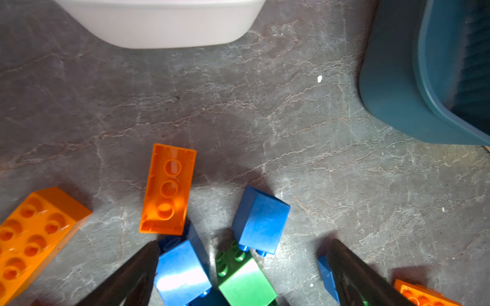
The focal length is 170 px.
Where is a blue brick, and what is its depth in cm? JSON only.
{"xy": [261, 217], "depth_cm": 13.5}
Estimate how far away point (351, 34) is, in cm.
19.0
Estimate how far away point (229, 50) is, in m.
0.159
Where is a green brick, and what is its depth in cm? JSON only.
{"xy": [245, 288], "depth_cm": 13.3}
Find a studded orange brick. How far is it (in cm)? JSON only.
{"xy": [416, 295], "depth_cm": 19.3}
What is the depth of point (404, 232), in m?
0.209
